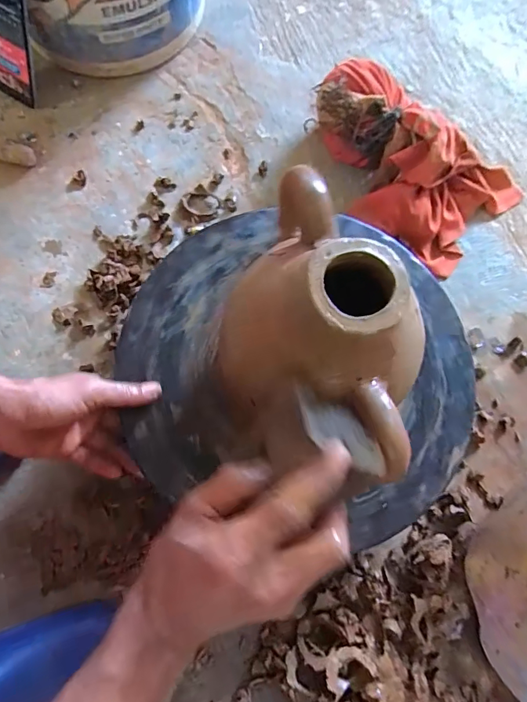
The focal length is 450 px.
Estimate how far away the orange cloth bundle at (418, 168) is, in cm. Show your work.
Opposite edges: (332, 69), (498, 217)
Actual size ≈ 27.4 cm
Apparent size = √((498 - 332)² + (217 - 69)²) = 222 px
Depth = focal length × actual size / apparent size = 450 × 27.4 / 222 = 55.5 cm
